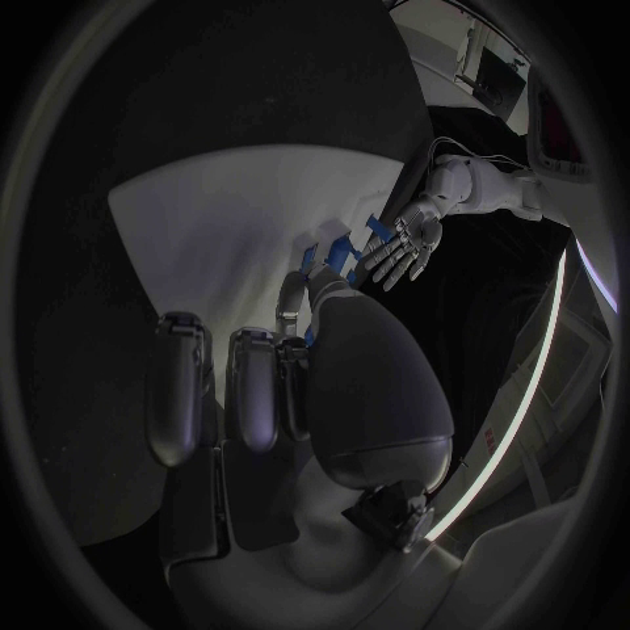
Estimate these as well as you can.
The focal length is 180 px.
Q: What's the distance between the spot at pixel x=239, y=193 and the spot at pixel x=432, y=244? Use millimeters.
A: Approx. 359 mm
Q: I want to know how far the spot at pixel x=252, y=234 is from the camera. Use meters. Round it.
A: Approx. 0.11 m
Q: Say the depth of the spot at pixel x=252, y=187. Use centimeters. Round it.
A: Approx. 8 cm
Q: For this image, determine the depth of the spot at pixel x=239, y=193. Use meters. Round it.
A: Approx. 0.08 m
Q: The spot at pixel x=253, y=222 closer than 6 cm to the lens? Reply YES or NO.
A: NO
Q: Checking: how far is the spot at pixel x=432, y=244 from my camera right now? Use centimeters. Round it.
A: Approx. 29 cm
